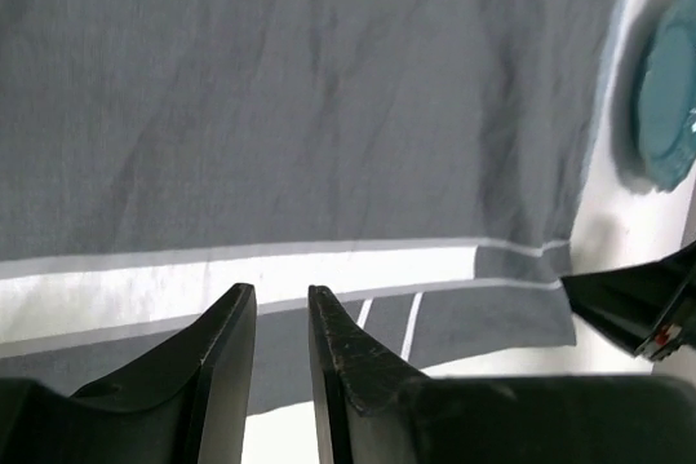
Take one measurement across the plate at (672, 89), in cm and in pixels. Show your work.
True size ~ 19.0 cm
Opposite edges: (670, 1), (670, 190)
Size in the image = 190 - 1 = 189 px
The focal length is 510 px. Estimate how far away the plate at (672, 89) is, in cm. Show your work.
Distance from the camera = focal length * true size / size in the image = 510 * 19.0 / 189 = 51.3 cm
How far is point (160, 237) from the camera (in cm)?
23.1
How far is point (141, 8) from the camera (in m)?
0.207
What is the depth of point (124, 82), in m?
0.210
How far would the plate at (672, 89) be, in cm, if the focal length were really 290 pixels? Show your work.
Distance from the camera = focal length * true size / size in the image = 290 * 19.0 / 189 = 29.2 cm
